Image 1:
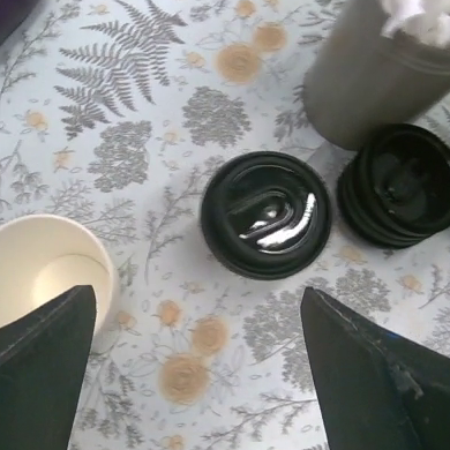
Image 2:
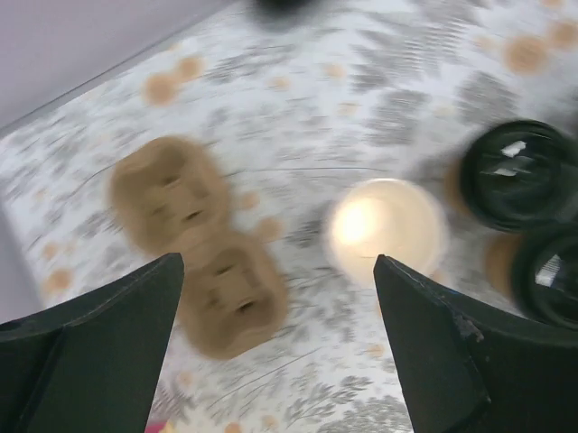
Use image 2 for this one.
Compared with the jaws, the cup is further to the right in the image.
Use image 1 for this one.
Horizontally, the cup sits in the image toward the left.
